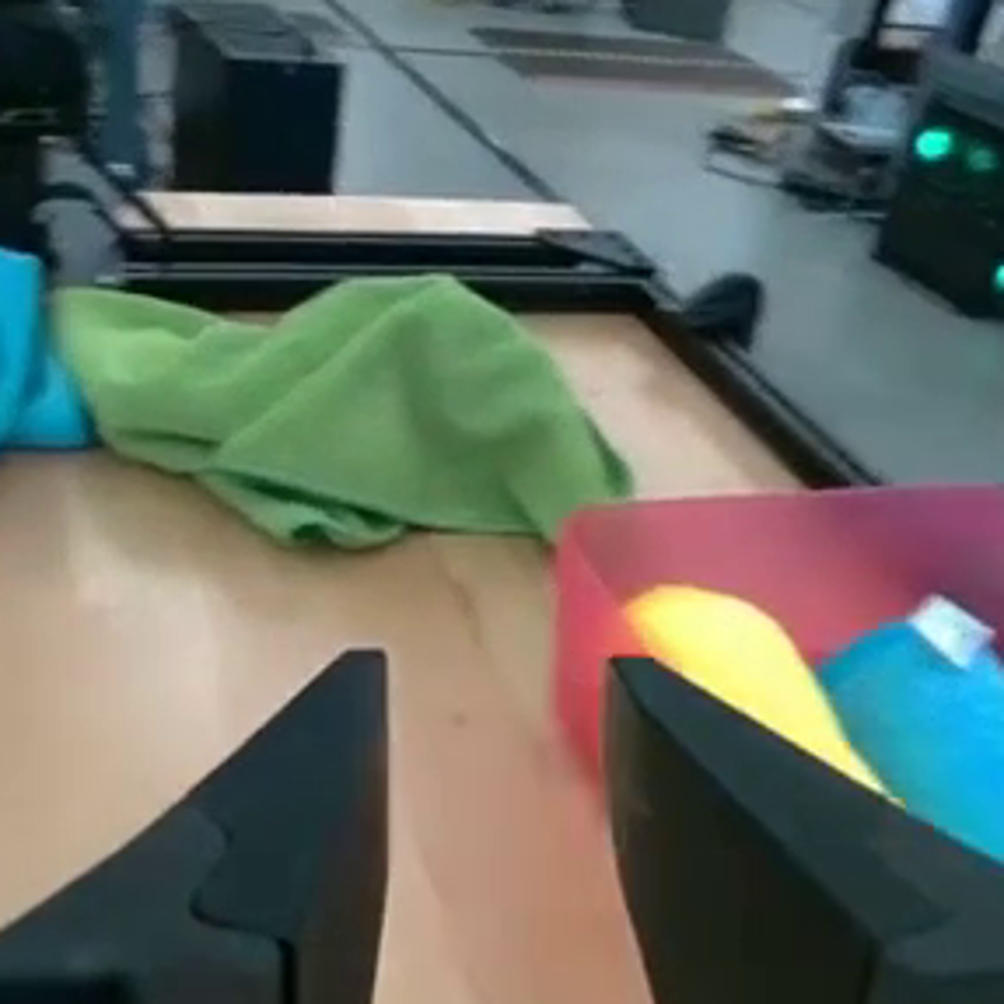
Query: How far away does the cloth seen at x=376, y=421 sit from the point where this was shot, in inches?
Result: Depth: 17.6 inches.
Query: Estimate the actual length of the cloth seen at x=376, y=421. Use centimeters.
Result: Approximately 19.5 centimeters.
